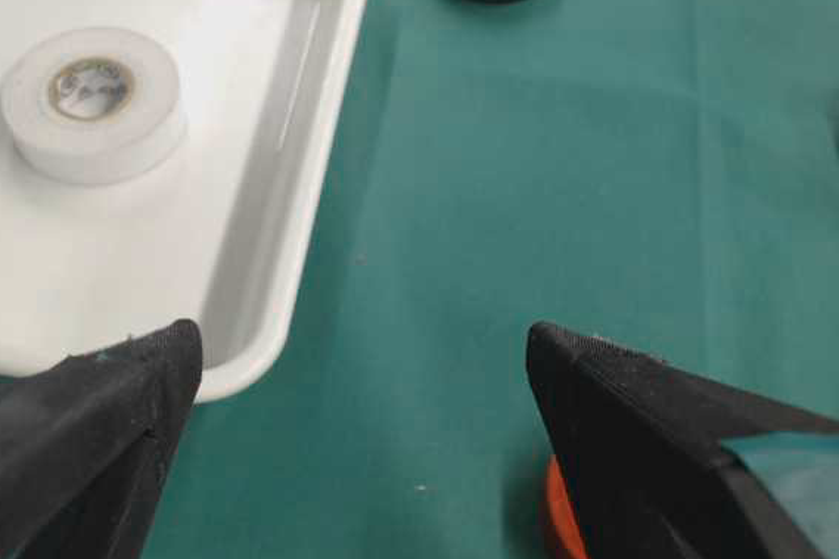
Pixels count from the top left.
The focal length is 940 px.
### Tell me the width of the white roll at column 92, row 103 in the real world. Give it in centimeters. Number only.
7.3

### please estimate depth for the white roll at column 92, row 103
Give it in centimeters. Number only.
41.2

